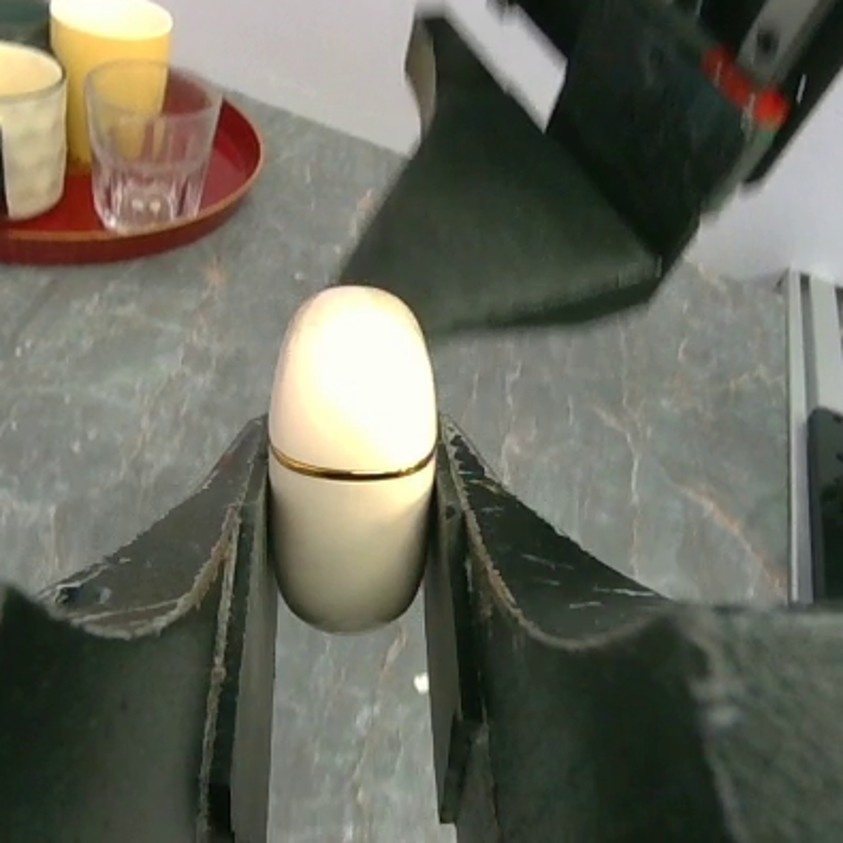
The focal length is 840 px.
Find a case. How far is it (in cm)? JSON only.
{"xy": [353, 395], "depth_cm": 10.3}
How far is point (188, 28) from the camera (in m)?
0.80
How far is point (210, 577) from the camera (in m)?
0.08
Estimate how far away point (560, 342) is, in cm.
55.2
